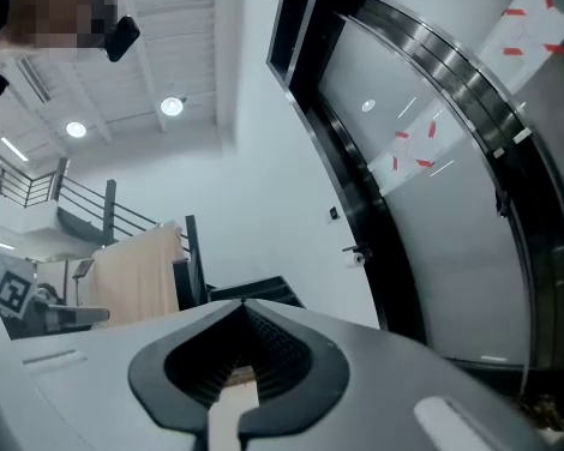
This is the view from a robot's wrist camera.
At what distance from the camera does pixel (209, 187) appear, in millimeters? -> 4296 mm
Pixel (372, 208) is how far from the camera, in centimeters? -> 128.1 cm
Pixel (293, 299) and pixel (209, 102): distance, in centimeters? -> 539.9 cm
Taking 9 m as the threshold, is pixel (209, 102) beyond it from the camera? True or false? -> False
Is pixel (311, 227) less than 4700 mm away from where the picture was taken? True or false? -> True
